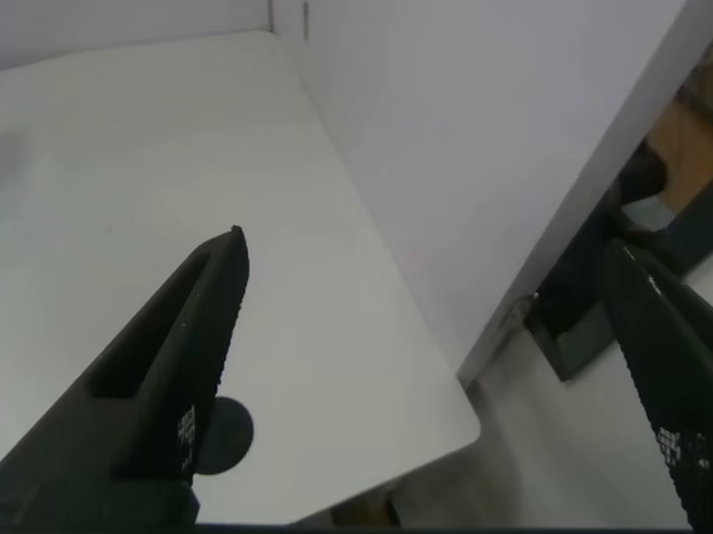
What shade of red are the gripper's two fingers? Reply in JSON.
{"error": "The gripper's fingers are not red", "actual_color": "black"}
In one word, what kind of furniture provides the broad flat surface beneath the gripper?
Table
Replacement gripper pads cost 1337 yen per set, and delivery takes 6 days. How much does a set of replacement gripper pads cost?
1337 yen per set
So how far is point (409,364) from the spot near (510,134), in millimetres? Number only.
217
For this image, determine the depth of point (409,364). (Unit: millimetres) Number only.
415
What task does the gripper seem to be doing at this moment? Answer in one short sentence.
No clear task is visible; the open gripper is just held over an empty area with nothing in its grasp.
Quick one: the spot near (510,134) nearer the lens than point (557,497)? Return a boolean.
true
